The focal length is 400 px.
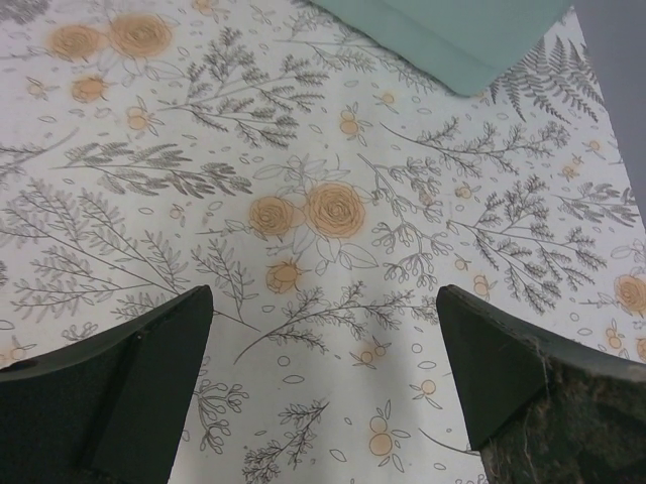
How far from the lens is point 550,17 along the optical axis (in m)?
0.224

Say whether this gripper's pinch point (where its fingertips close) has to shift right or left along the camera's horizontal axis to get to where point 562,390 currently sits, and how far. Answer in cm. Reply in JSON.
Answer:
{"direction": "right", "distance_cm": 4.4}

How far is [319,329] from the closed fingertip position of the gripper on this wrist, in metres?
0.084

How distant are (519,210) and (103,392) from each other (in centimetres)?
28.2

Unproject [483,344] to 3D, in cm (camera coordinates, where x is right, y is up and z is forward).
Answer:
(4.3, -2.7, 10.7)

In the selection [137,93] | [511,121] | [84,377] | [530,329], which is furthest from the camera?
[511,121]

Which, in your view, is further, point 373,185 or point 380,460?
point 373,185

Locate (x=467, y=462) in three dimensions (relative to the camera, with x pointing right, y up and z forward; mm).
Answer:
(80, -122, 220)

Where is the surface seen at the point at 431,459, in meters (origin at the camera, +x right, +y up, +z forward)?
(0.058, -0.118, 0.217)

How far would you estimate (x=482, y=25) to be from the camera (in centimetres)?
24.4

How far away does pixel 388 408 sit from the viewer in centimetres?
22.1

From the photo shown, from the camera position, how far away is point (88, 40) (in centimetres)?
26.1

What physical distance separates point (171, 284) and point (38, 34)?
0.632ft

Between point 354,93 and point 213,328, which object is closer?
point 213,328

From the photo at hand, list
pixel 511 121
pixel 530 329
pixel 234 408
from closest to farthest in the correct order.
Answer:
pixel 530 329, pixel 234 408, pixel 511 121

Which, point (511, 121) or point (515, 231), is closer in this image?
point (515, 231)

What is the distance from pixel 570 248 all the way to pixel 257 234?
222mm

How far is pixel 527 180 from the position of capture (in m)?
0.295

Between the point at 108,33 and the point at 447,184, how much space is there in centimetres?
25.6

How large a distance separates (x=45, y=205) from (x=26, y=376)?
0.192 metres

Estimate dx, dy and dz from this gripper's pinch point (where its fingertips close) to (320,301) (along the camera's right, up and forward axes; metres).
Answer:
(-0.003, -0.014, 0.085)

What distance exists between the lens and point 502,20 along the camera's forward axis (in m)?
0.235

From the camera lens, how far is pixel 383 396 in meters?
0.223

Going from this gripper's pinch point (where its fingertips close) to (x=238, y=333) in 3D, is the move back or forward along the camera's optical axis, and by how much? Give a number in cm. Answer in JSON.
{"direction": "forward", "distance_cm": 7.0}

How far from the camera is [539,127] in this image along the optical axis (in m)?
0.316

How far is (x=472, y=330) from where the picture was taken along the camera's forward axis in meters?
0.115

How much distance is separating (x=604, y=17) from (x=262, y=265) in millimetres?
420
